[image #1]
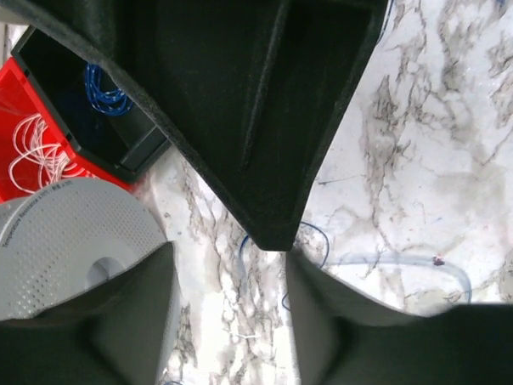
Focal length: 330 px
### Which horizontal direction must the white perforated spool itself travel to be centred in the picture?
right

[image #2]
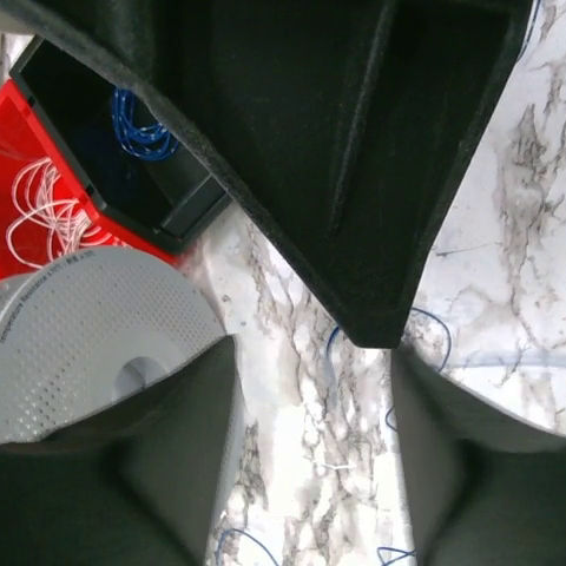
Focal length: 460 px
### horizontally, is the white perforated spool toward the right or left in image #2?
left

